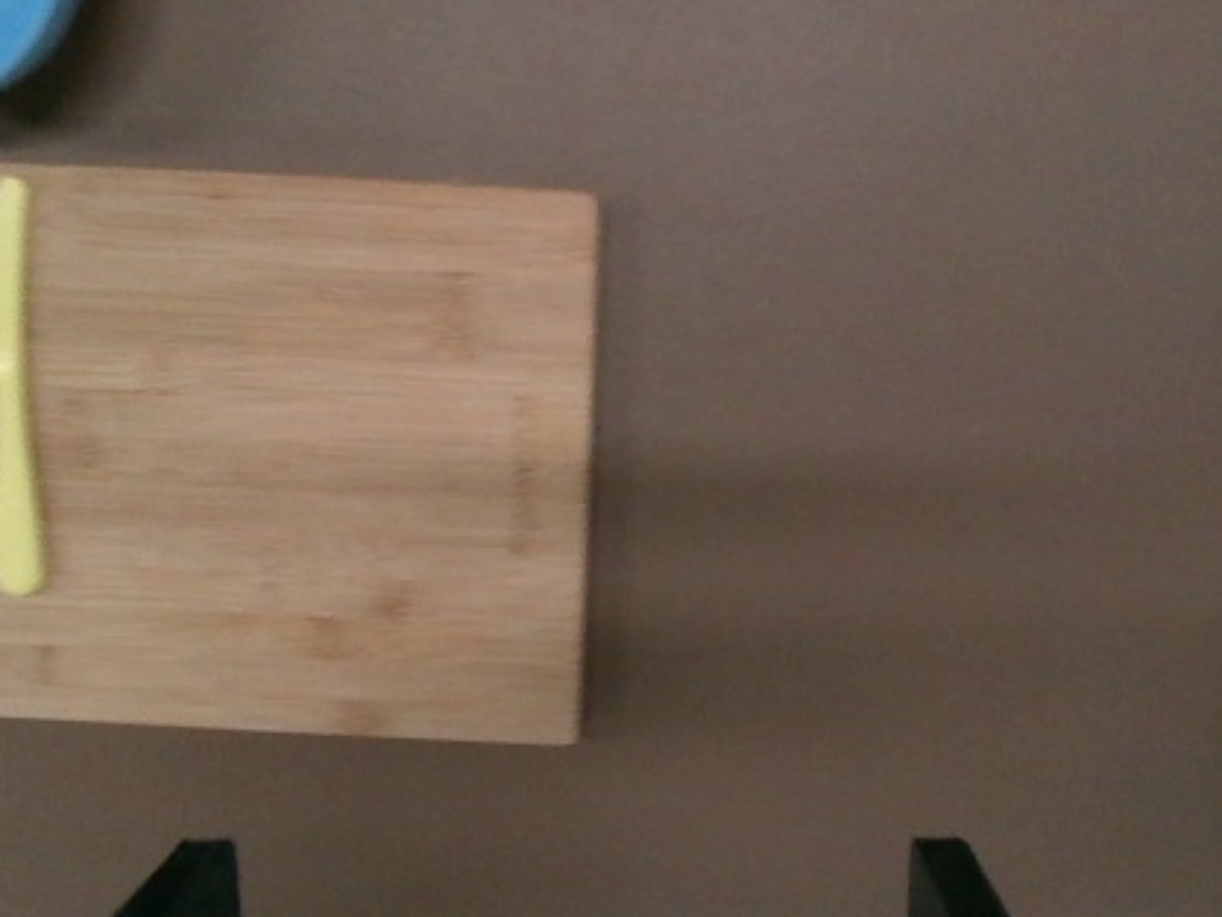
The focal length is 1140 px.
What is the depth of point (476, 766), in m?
0.508
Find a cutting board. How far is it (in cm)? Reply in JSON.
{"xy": [317, 385], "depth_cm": 46.5}
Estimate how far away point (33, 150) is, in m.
0.461
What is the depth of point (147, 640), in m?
0.484
